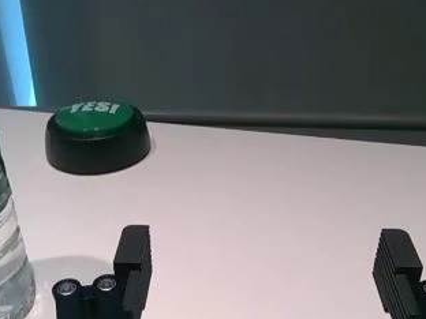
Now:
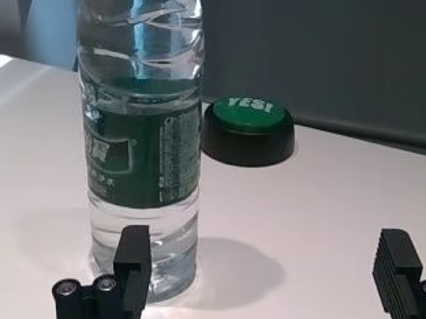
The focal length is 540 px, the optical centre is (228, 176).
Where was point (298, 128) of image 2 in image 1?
[152, 126]
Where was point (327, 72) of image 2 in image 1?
[205, 67]
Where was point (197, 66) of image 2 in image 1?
out of view
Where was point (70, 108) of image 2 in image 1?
out of view
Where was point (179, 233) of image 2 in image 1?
out of view
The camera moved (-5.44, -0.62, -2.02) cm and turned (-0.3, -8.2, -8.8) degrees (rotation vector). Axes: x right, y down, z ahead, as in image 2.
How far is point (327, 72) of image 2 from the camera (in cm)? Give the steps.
Same point in image 1: (205, 67)
Lens distortion: small
With the camera's turn undone = (205, 67) rotated by (0.3, 8.2, 8.8) degrees = (300, 67)
Disparity in x = 300 - 327 = -27 px
Pixels from centre = 300 - 228 = 72 px
Depth = (focal length * move right - pixels from centre * move ahead) / disparity = (540 * (-5.44) - 72 * (-2.02)) / (-27) = (-2937.6 - (-145.44)) / (-27) = -2792.16 / (-27) = 103.4 cm
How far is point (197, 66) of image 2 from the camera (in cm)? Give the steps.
Same point in image 1: out of view, so can't triangulate
Depth by eye ≈ 25.9 cm
